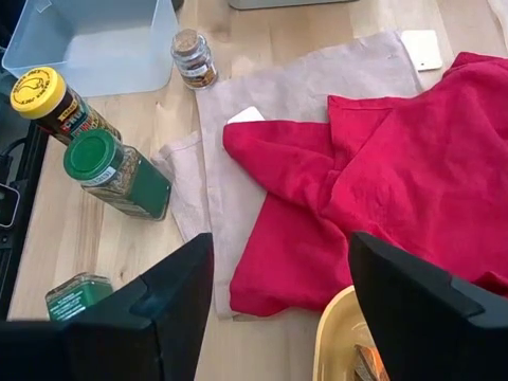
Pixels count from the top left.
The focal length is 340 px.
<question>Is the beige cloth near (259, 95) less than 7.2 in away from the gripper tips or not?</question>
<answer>No</answer>
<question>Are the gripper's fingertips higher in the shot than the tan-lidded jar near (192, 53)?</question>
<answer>No</answer>
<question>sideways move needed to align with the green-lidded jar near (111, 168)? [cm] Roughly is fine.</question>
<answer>Left by 12 cm</answer>
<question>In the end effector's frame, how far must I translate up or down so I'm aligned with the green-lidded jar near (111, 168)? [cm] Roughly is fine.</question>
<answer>Down by 2 cm</answer>
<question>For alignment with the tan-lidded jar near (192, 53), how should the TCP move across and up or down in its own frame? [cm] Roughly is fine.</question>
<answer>Left by 7 cm and up by 6 cm</answer>
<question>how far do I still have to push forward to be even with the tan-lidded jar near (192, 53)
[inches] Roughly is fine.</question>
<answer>Roughly 11 in</answer>
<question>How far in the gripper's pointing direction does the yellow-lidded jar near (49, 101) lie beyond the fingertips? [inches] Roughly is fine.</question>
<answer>Roughly 8 in</answer>
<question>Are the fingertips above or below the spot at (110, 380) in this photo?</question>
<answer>Above</answer>
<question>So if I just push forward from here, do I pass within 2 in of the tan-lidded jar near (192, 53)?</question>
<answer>No</answer>
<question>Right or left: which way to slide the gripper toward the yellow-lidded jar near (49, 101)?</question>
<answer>Left</answer>
